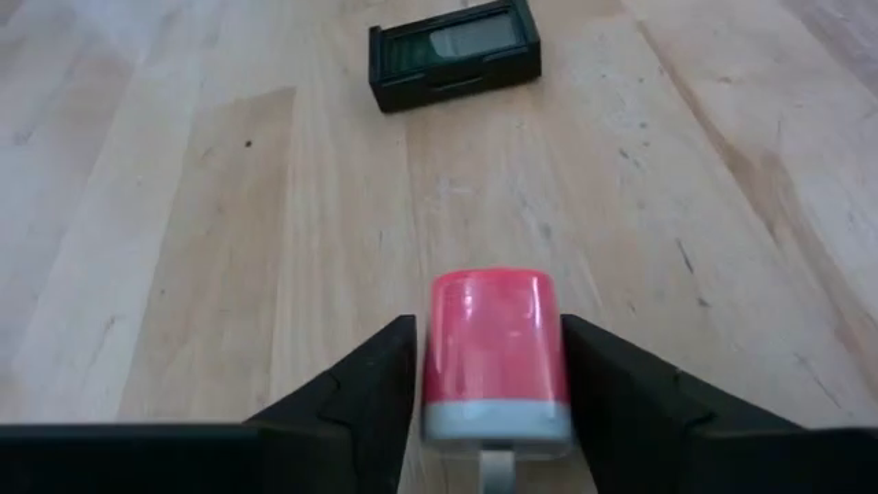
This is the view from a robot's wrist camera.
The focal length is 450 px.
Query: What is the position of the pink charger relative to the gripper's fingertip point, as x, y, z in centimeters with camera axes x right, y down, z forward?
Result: (0.0, 0.4, -2.8)
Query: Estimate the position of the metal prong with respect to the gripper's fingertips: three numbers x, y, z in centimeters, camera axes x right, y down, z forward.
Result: (0.0, 1.9, -2.9)
